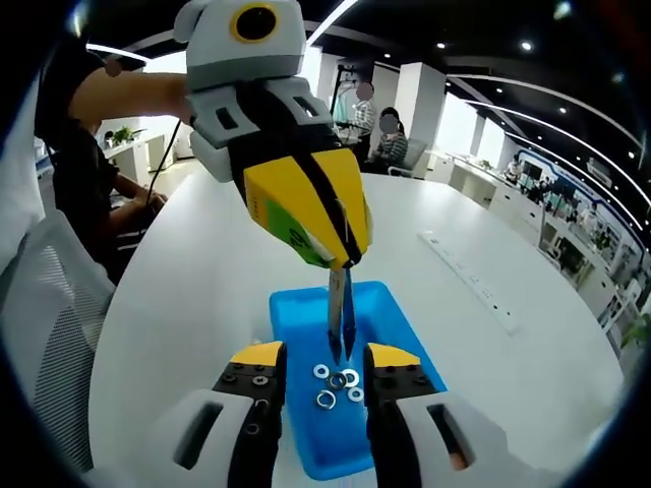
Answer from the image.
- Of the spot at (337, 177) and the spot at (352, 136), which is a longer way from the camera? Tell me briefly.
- That would be the spot at (352, 136).
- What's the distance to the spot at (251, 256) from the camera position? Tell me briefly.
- Close to 311 mm.
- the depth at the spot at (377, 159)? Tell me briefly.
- Depth: 2073 mm.
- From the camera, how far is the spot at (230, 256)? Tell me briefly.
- It's 303 mm away.
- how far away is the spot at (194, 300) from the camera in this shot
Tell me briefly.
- Around 225 mm.
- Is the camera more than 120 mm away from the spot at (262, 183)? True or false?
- false
